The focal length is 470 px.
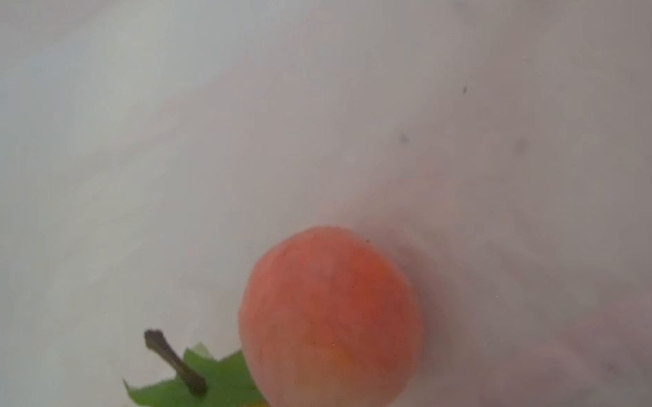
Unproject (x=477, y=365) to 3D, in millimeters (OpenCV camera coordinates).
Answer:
(29, 30, 102)

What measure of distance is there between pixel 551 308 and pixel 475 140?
1.24 inches

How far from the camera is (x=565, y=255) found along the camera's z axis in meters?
0.09

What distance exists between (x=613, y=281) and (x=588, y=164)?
18 millimetres

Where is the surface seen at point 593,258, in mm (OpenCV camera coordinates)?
(44, 8, 86)

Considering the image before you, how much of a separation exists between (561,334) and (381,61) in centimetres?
6.2

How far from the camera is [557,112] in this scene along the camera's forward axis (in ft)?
0.29

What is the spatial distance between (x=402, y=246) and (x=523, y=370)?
0.03m

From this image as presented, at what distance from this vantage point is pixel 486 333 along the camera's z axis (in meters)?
0.10

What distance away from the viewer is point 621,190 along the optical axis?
82 mm

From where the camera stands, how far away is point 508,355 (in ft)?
0.32

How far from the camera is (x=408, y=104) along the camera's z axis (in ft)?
0.35

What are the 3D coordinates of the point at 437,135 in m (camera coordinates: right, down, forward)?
(0.023, -0.014, 0.102)

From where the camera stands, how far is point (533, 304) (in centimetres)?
9.3

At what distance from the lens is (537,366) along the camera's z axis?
0.09m

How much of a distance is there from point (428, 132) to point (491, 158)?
14 millimetres

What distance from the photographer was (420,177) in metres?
0.11
